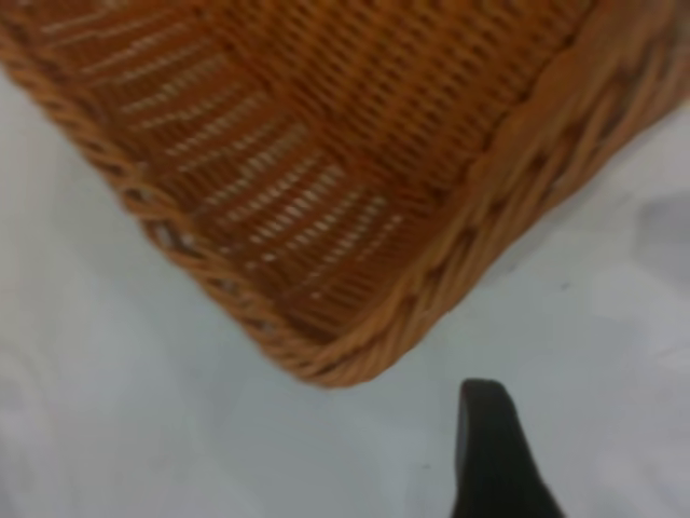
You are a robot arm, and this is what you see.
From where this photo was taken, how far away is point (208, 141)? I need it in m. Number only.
0.262

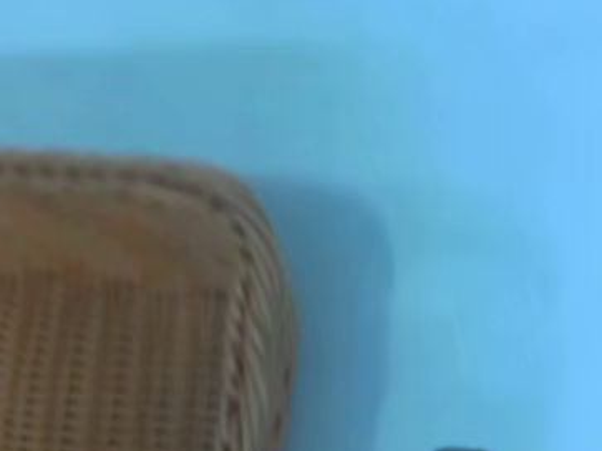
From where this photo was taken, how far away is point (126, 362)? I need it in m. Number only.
0.433

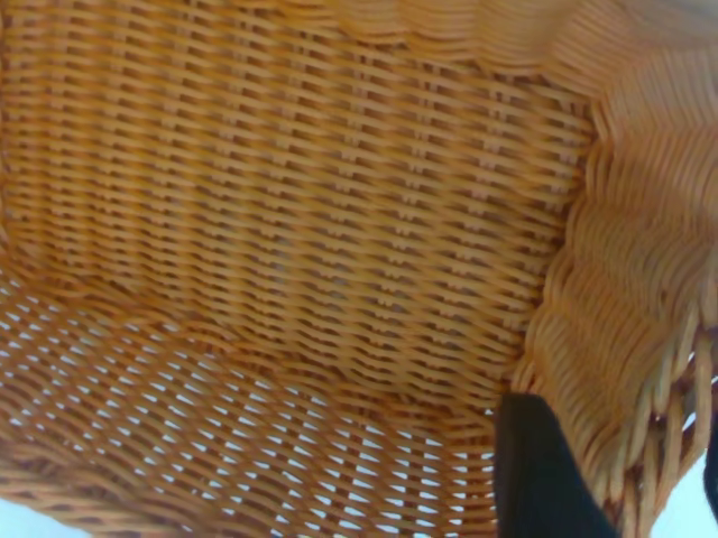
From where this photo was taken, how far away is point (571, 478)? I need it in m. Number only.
0.096

